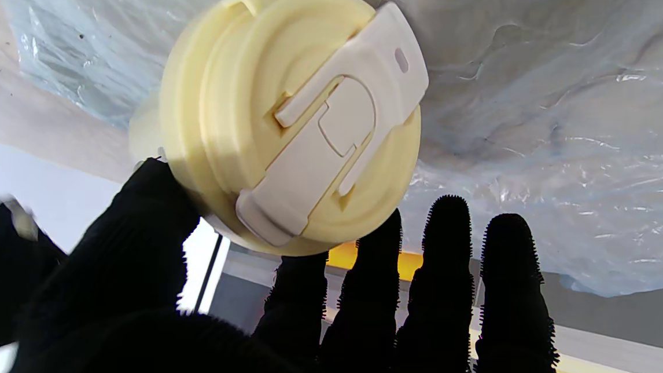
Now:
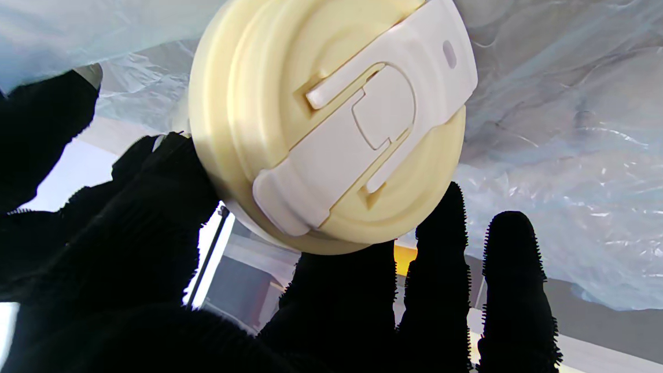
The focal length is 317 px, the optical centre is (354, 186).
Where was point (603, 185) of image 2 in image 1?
[584, 186]
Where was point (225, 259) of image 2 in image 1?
[224, 276]
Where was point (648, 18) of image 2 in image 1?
[605, 54]
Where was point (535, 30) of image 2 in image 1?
[512, 65]
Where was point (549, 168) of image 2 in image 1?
[535, 173]
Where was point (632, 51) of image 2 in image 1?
[595, 78]
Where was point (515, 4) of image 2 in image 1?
[493, 46]
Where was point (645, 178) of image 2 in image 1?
[620, 178]
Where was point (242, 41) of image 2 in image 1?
moved
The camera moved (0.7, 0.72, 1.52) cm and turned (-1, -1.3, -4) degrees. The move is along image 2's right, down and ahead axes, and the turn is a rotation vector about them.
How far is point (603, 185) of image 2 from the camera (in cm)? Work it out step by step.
Match in image 1: (584, 186)
Lens distortion: small
Corrected for the turn = (584, 186) rotated by (1, 1.3, 4) degrees = (595, 197)
Shift in y = 197 - 185 = 12 px
Pixels from centre = 197 - 186 = 11 px
Depth = (focal length * move down - pixels from centre * move ahead) / shift = (317 * 0.72 - 11 * 1.52) / 12 = (228.24 - 16.72) / 12 = 211.52 / 12 = 17.6 cm
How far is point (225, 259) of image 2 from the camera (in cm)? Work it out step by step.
Match in image 1: (224, 276)
Lens distortion: small
Corrected for the turn = (224, 276) rotated by (1, 1.3, 4) degrees = (227, 260)
Shift in x = 227 - 225 = 2 px, too small to triangulate
Estimated depth: about 106.1 cm
